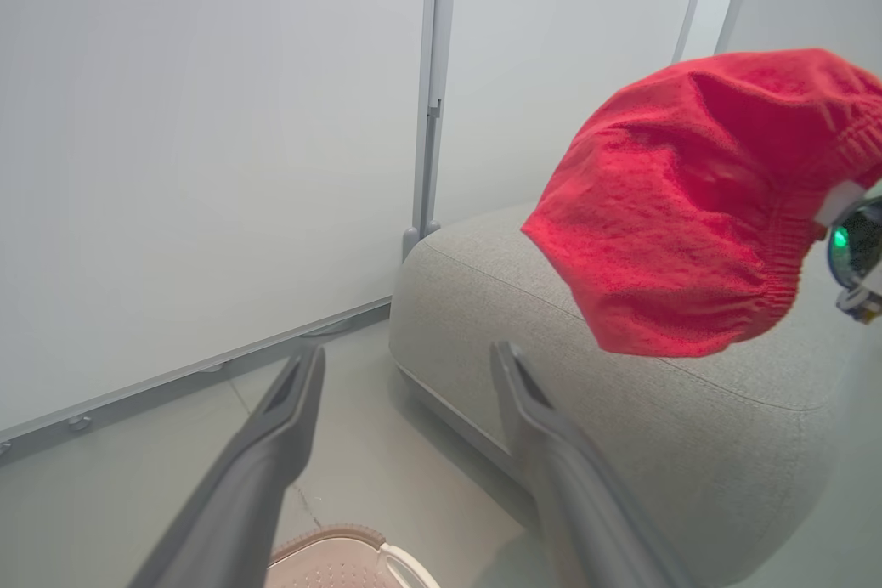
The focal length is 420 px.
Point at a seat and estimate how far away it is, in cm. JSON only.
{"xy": [635, 409], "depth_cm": 40.2}
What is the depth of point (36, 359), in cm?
58.3
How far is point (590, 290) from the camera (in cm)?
18.3
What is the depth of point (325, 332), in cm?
96.9
